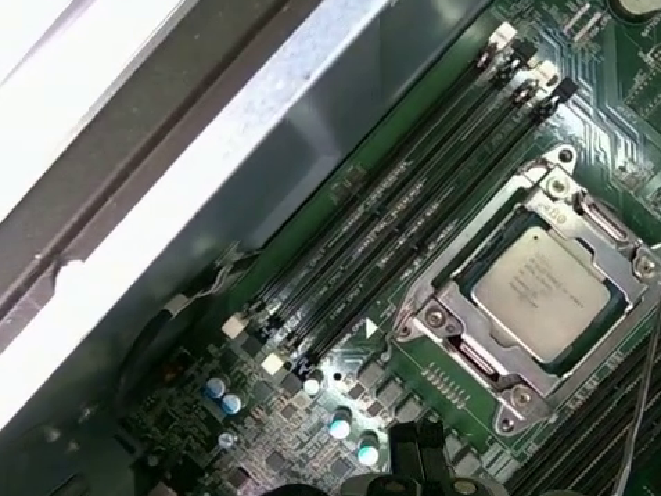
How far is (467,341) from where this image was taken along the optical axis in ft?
0.692

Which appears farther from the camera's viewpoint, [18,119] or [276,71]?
[18,119]

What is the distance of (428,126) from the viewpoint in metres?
0.213

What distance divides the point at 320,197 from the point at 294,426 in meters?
0.093

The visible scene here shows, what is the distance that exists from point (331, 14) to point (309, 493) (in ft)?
0.279

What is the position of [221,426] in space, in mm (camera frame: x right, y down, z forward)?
(-45, 73, 229)

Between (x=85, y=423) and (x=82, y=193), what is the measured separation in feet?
0.427

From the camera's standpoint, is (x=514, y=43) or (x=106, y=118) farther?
(x=514, y=43)

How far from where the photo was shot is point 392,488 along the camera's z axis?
4.17 inches

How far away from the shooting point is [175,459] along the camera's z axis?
22.6 centimetres

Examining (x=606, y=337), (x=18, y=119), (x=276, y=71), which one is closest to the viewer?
(x=276, y=71)

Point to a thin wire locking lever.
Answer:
(649, 370)

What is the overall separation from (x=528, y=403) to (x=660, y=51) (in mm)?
148

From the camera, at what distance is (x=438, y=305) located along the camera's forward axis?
0.212 meters

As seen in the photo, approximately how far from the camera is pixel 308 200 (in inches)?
8.74

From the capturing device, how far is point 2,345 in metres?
0.076

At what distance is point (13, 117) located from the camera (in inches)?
9.84

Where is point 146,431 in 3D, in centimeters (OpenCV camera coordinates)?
(-7.6, 7.6, 23.1)

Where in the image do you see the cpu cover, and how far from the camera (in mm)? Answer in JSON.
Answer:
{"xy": [611, 236], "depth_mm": 205}
